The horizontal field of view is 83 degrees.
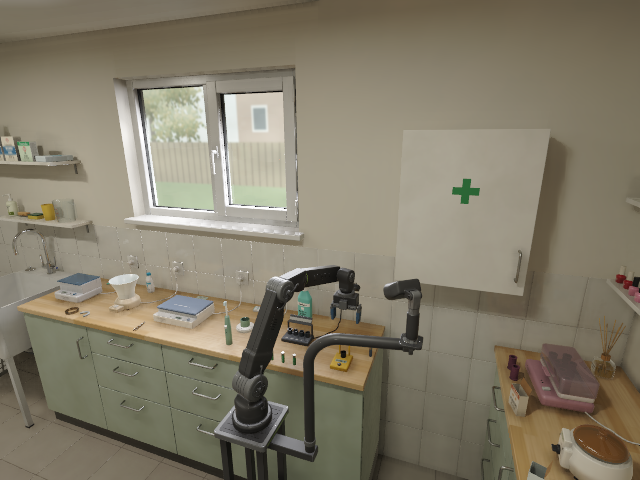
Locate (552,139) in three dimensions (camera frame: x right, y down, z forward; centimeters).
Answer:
(92.5, -40.0, 143.4)

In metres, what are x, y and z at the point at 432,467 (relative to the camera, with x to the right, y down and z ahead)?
(0.639, 1.293, 2.048)

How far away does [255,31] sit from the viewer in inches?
67.72

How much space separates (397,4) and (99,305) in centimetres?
223.2

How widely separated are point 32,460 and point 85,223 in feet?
4.730

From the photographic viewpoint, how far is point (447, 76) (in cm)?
149.9

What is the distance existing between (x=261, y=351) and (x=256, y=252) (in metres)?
0.957

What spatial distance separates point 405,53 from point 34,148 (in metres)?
2.239

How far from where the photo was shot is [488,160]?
1370 millimetres

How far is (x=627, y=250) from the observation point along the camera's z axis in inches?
57.04

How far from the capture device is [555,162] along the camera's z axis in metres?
1.451

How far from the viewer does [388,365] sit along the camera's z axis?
1.968 meters

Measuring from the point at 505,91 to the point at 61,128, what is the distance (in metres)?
2.557

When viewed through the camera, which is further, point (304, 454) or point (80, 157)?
point (80, 157)

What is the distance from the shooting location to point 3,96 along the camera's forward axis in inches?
94.97

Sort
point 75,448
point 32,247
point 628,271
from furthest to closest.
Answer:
point 32,247 → point 75,448 → point 628,271

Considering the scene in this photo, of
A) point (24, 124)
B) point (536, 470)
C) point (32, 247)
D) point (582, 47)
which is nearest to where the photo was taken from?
point (536, 470)

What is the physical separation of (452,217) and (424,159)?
10.33 inches

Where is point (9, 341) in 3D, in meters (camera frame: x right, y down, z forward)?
(-1.895, 0.619, 2.199)

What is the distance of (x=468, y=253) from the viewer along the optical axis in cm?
148.8

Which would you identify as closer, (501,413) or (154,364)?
(501,413)

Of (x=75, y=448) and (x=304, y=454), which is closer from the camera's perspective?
(x=304, y=454)

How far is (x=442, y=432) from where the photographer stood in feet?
6.444
